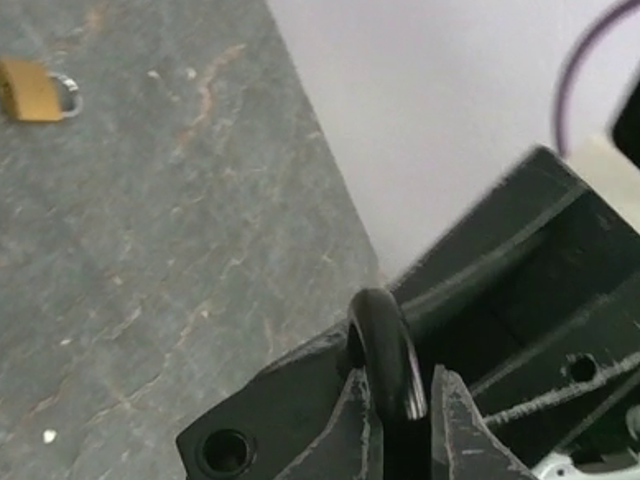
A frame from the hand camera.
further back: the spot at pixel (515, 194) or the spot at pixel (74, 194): the spot at pixel (74, 194)
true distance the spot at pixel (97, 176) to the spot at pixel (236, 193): 14.6 cm
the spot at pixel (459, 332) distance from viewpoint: 20.5 cm
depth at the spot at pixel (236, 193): 61.3 cm
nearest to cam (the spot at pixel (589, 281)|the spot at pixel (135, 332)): the spot at pixel (589, 281)
